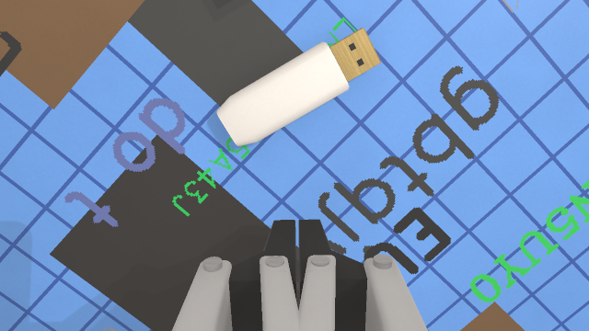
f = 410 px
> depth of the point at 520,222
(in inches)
I'd estimate 5.9 in.
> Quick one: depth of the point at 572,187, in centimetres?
Its depth is about 14.6 cm.
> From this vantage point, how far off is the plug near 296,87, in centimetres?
Depth: 12.6 cm.
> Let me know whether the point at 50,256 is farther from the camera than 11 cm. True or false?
true
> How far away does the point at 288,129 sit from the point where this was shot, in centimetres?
13.7 cm or so.
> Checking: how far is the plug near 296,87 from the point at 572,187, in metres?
I'd say 0.105 m.
